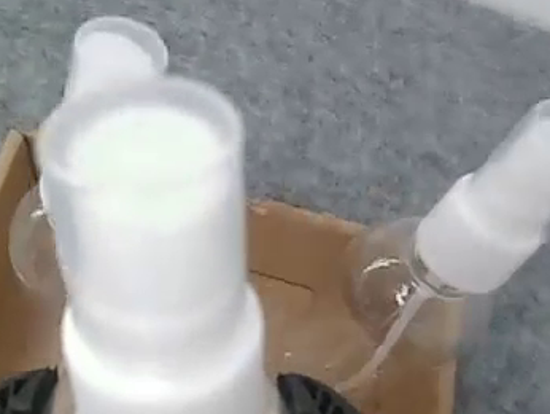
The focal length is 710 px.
depth to the spot at x=352, y=365 (cm) = 28
depth reading for the spot at x=104, y=2 (cm) = 34
spatial distance the spot at x=352, y=365 to the spot at x=104, y=2 (cm) = 20
